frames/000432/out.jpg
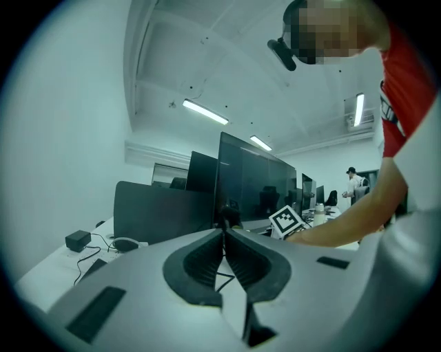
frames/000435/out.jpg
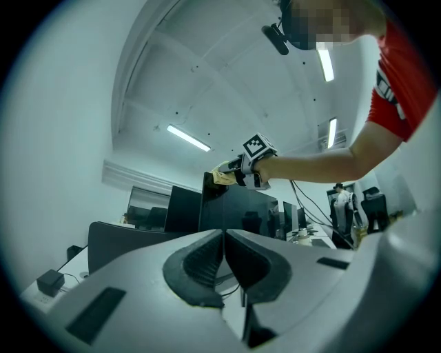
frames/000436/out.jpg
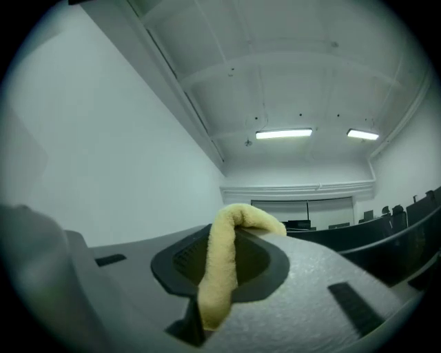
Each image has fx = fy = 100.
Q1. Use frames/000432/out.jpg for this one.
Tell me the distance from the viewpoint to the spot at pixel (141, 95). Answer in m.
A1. 2.02

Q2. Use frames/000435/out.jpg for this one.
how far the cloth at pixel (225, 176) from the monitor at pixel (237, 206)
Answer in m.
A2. 0.15

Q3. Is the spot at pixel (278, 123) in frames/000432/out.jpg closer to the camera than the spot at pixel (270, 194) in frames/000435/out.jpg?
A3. Yes.

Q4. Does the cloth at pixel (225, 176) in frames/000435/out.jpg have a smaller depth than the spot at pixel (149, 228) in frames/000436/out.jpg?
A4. Yes.

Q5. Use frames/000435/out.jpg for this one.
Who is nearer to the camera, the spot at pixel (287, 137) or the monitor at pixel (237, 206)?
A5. monitor at pixel (237, 206)

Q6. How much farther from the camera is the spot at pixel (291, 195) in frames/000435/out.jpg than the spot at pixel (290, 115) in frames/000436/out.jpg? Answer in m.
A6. 1.62

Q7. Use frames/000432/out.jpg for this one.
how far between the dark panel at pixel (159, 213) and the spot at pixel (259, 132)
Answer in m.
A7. 4.17

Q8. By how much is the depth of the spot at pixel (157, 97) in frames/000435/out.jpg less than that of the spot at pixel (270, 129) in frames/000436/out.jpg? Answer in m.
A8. 0.62

